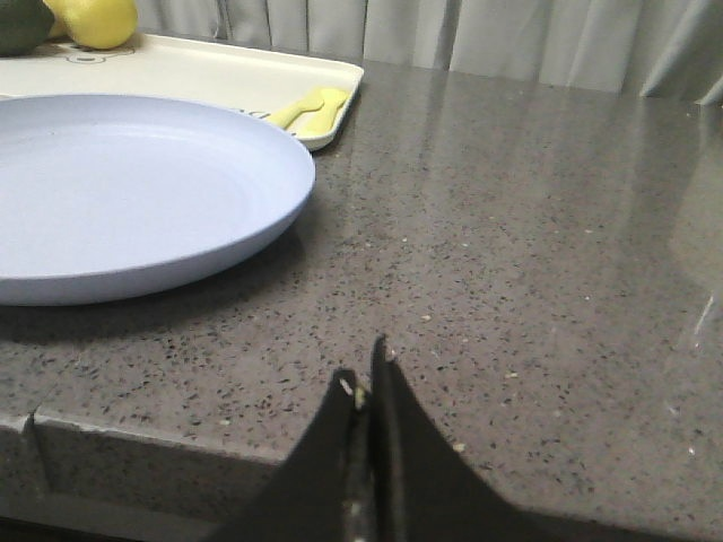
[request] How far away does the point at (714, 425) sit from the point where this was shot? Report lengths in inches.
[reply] 8.3 in
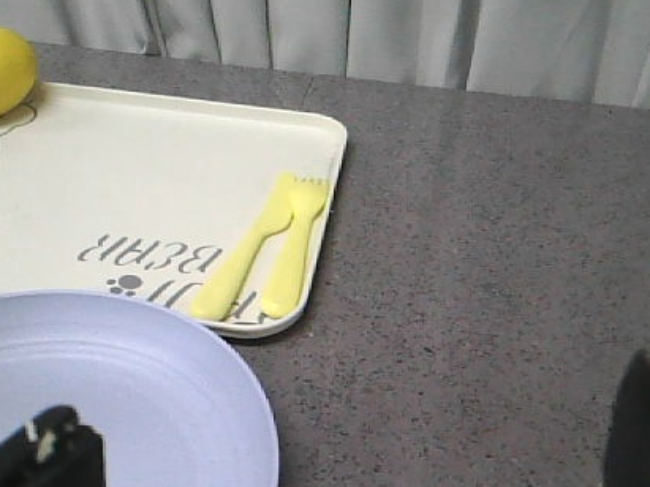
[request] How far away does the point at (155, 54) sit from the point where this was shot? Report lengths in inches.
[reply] 29.2 in
